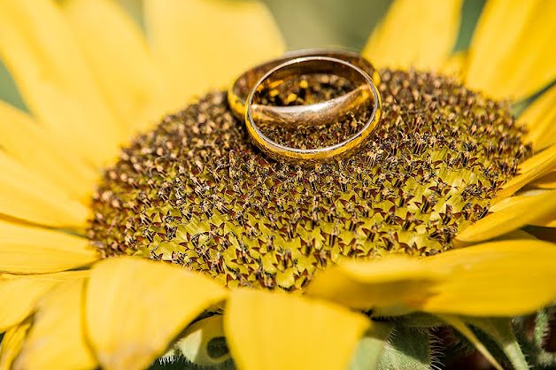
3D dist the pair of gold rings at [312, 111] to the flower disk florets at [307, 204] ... 1.9 cm
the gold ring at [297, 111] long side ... 2.2 cm
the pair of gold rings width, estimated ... 2.1 cm
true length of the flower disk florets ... 5.8 cm
